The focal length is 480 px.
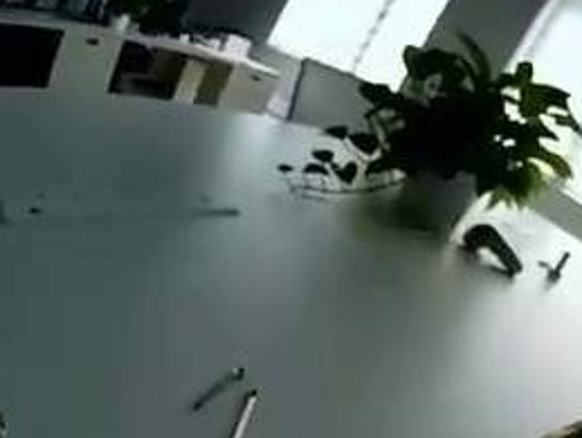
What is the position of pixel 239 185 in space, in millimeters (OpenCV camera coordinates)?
(-75, -50, 686)

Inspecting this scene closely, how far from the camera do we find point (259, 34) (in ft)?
14.639

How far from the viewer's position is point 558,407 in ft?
1.300

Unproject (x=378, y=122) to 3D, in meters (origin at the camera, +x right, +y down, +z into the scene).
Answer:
(0.146, -0.174, 0.838)

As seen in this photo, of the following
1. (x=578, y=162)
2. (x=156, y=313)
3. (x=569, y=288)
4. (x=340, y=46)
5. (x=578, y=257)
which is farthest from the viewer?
(x=340, y=46)

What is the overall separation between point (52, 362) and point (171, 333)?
9.5 cm

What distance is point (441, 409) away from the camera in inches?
13.41

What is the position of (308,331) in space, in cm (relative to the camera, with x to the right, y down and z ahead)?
(1.4, 9.3, 39.2)

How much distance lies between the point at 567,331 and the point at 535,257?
40.5 cm

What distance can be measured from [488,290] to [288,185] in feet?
1.160

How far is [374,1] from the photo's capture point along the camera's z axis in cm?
347.9

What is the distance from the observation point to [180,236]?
1.567 feet

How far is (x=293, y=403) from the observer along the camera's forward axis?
30.2cm

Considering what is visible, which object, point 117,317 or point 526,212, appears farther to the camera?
point 526,212

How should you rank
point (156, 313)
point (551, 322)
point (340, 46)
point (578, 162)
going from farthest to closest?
point (340, 46) → point (578, 162) → point (551, 322) → point (156, 313)

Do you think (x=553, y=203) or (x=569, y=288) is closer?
(x=569, y=288)

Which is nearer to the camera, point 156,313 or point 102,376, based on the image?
point 102,376

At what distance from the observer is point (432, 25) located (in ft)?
9.556

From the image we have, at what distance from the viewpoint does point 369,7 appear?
3.502 metres

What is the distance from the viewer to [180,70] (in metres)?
3.640

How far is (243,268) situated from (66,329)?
0.196 meters

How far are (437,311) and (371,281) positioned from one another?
8.3 centimetres

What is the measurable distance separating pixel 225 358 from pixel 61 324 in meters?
0.123
